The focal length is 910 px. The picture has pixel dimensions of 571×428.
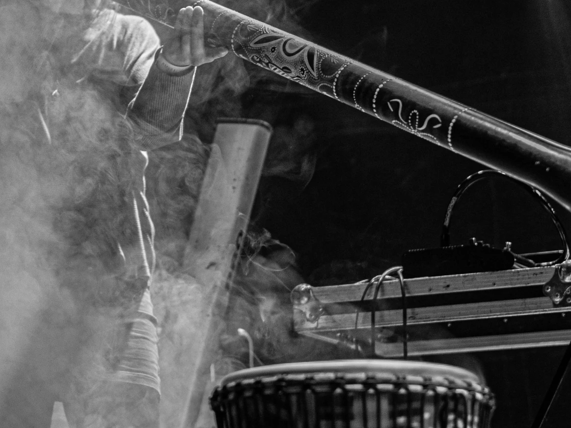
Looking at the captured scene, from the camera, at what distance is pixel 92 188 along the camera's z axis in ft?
6.70

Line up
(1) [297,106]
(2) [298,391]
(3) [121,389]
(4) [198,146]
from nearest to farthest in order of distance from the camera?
(2) [298,391], (3) [121,389], (4) [198,146], (1) [297,106]

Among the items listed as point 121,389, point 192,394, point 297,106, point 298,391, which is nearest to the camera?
point 298,391

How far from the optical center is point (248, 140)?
13.0 ft

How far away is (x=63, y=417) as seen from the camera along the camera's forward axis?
11.1ft

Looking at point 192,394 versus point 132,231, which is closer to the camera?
point 132,231

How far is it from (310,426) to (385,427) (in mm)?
99

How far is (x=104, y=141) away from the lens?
216 cm

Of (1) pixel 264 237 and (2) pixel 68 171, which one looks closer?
(2) pixel 68 171

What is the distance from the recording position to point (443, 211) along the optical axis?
15.9ft

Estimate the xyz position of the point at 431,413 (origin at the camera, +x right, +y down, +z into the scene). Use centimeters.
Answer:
(19, 26, 119)

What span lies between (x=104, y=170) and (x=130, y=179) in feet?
0.21

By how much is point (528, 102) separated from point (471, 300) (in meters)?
2.78

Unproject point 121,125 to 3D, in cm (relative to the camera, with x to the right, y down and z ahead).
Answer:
(-38, -21, 218)

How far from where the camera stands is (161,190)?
405cm

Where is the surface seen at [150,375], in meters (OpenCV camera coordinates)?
(-0.28, 0.34, 1.97)

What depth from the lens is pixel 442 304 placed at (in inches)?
87.9

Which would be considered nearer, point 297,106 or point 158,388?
point 158,388

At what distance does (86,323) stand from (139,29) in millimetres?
690

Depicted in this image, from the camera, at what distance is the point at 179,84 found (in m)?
2.17

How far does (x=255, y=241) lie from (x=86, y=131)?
286cm

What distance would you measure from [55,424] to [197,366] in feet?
1.73

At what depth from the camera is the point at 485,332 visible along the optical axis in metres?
2.50
